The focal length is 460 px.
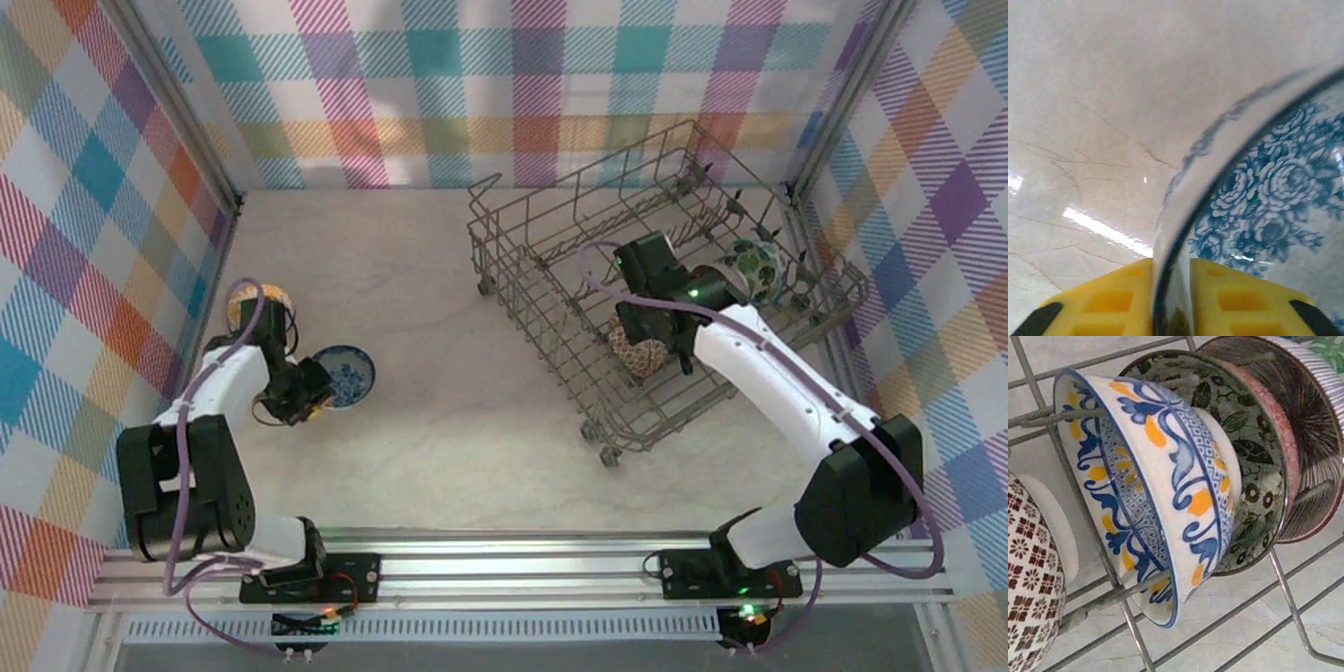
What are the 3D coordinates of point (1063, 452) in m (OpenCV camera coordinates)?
(-0.063, -0.029, 0.248)

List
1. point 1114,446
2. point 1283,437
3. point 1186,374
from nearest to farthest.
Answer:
point 1283,437 < point 1186,374 < point 1114,446

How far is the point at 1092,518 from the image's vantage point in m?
0.263

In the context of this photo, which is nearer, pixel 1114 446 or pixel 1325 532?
pixel 1114 446

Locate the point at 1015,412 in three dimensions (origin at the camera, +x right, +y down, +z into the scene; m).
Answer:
(-0.096, -0.055, 0.262)

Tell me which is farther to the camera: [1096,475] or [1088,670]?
[1088,670]

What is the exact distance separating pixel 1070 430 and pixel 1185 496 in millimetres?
101

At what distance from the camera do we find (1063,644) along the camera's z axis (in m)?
0.266

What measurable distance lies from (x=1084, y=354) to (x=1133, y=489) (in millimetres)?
101

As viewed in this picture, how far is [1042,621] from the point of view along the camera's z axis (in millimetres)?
153

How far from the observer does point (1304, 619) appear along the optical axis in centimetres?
36.4

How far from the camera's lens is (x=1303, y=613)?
0.363m

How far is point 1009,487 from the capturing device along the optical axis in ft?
0.513

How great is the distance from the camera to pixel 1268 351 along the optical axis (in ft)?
0.679

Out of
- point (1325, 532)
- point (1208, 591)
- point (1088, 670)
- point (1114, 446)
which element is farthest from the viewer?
point (1325, 532)

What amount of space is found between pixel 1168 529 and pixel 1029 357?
0.568 feet

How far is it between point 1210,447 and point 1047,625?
0.291 ft

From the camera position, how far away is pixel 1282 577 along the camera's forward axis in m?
0.352

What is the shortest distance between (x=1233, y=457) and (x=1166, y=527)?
57 mm

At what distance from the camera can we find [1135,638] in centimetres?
26.5

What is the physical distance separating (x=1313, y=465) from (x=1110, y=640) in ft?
0.523

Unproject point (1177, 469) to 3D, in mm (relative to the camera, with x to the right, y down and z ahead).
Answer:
(0, -12, 161)

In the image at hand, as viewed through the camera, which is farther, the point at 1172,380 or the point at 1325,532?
the point at 1325,532
